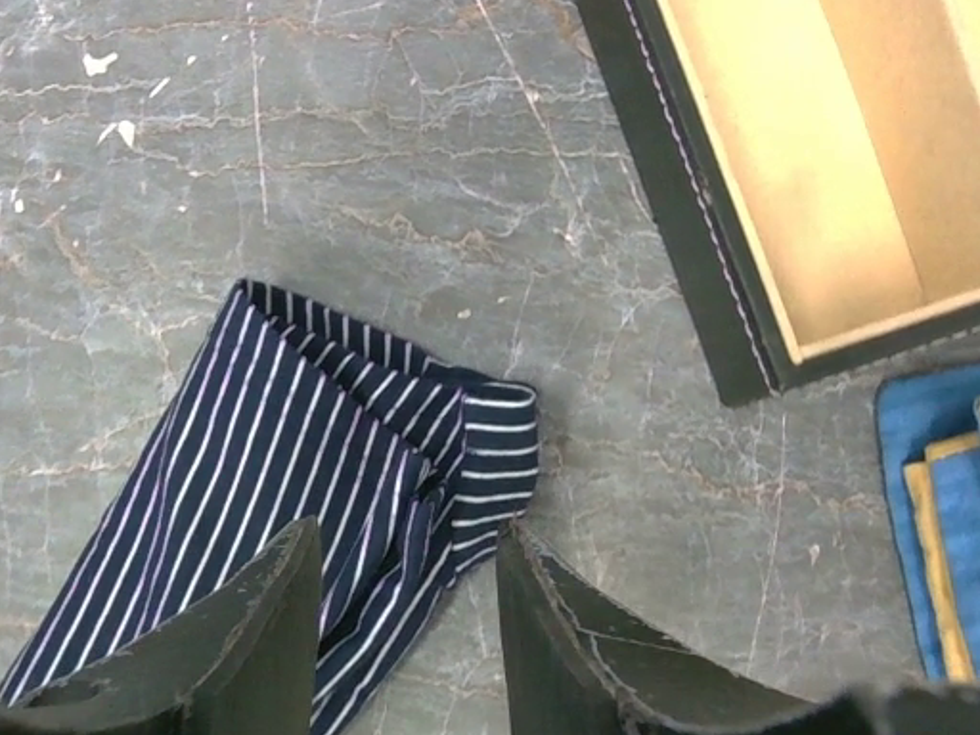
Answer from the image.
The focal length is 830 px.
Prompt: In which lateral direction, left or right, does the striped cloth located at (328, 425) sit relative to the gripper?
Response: Left, judging by the image.

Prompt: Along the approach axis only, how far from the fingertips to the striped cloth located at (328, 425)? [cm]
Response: Something like 7.1 centimetres.

